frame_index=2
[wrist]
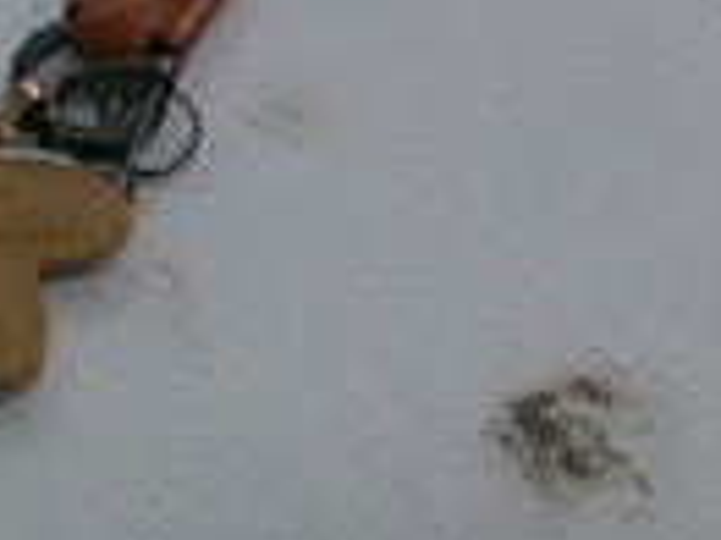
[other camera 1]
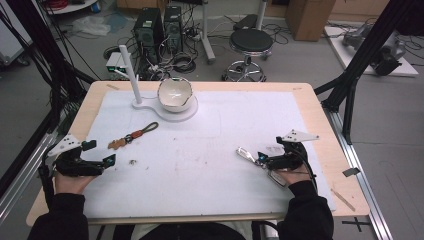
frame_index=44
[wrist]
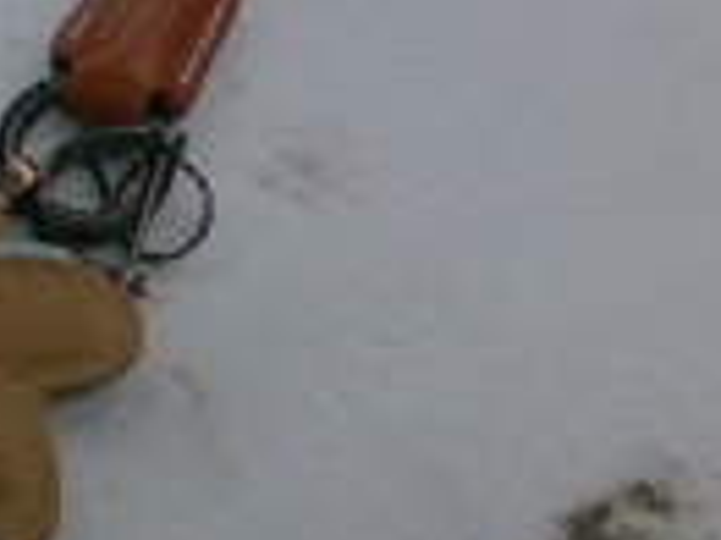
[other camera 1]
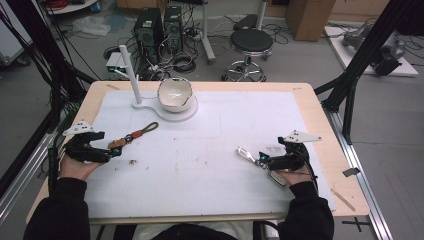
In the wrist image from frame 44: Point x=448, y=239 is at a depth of 196mm.
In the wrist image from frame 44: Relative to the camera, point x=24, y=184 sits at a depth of 173mm.
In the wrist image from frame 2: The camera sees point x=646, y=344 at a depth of 200mm.
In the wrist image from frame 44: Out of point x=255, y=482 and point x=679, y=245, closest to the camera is point x=255, y=482.
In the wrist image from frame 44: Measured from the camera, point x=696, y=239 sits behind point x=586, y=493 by 27mm.
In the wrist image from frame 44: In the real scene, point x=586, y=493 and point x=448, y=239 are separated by 44mm, point to point.
